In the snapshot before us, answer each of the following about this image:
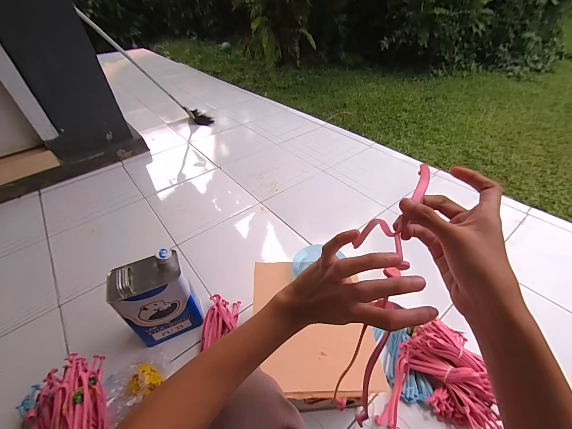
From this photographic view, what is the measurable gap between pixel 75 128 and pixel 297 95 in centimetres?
189.6

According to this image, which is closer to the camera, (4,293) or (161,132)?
(4,293)

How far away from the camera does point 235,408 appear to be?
0.300 metres

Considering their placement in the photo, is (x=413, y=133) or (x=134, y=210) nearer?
(x=134, y=210)

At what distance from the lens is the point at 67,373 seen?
56.0 cm

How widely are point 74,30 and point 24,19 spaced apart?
155 millimetres

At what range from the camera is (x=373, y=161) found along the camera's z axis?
1388 mm

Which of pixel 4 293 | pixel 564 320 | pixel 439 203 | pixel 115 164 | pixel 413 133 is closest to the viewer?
pixel 439 203

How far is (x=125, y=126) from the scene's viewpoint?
1431mm

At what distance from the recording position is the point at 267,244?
3.776ft

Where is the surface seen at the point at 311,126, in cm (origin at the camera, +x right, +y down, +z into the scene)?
(16.4, -57.3, 173.2)

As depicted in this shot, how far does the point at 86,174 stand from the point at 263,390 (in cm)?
146.2

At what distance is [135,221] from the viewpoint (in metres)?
1.162

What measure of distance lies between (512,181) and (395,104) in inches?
45.96

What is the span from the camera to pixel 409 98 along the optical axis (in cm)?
246.8

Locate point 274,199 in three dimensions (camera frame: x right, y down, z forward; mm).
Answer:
(-54, -69, 1239)

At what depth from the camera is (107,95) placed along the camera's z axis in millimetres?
1322

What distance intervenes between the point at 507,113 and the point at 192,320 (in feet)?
9.097

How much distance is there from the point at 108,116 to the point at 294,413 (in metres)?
1.571

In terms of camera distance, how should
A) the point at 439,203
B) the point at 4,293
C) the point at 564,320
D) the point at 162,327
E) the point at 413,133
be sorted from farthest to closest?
the point at 413,133 → the point at 4,293 → the point at 564,320 → the point at 162,327 → the point at 439,203

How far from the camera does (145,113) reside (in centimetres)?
189.5

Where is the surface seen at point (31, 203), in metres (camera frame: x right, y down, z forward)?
(-1.135, -0.049, 1.180)

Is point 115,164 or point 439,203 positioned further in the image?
point 115,164
